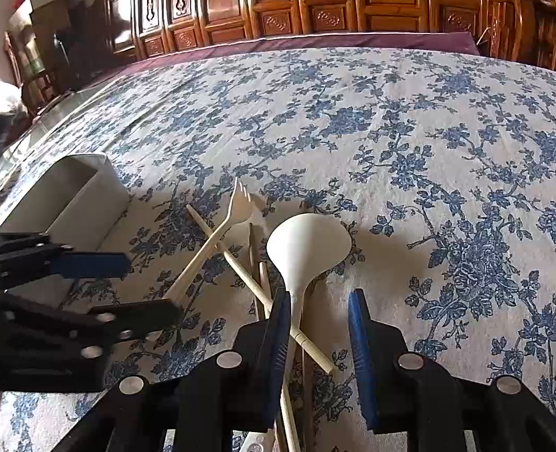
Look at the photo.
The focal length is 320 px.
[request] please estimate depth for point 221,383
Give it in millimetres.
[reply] Approx. 72 millimetres
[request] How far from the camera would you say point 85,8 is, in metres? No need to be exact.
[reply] Approx. 1.44 metres
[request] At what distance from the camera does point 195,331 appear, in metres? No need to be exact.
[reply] Approx. 0.20 metres
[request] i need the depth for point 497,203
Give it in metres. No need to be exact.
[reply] Approx. 0.21 metres
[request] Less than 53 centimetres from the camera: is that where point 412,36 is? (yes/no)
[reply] No
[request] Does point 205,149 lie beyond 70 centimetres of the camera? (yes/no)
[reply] No
